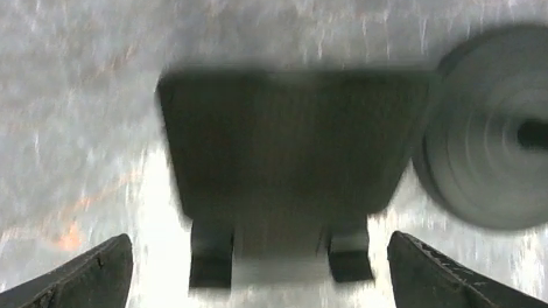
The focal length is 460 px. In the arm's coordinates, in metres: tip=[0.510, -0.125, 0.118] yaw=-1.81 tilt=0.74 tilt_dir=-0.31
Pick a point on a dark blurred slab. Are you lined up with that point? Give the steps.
Dark blurred slab: pixel (288, 168)
Going straight down, the gripper lands at: (260, 241)
Gap right in the picture ~ 0.006 m
Gap up in the picture ~ 0.027 m
Picture right, in the arm's axes = (cos(yaw), sin(yaw)) = (cos(-1.81), sin(-1.81)) = (-0.237, -0.972)
Picture up, in the arm's axes = (-sin(yaw), cos(yaw)) = (0.972, -0.237)
Move = gap right * picture right + gap up * picture up = 0.006 * (-0.237, -0.972) + 0.027 * (0.972, -0.237) = (0.025, -0.012) m
Goal = tip + move = (0.510, -0.125) + (0.025, -0.012) = (0.535, -0.137) m
Distance to move = sqrt(0.025**2 + (-0.012)**2) = 0.028 m
Lined up (within 0.02 m)? 0.028 >= 0.02, so no
